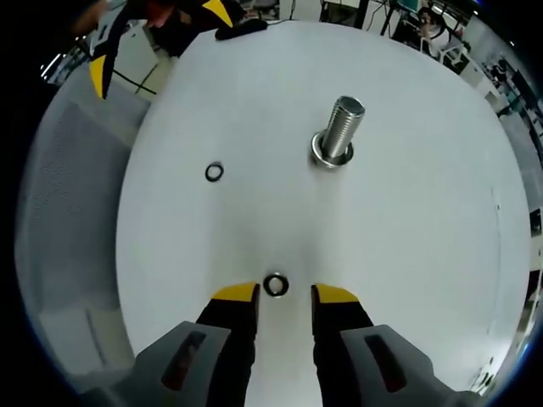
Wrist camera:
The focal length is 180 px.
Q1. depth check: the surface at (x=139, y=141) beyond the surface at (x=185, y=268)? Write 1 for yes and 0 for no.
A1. 1

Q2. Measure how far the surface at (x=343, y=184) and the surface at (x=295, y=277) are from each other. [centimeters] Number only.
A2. 8.6

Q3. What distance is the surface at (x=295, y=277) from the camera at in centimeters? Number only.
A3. 12.9

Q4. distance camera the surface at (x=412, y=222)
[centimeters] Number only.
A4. 13.6

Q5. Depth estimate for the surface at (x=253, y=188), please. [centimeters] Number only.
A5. 14.7

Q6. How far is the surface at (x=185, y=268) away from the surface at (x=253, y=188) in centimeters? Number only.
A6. 8.9

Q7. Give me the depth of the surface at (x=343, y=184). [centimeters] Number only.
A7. 14.6

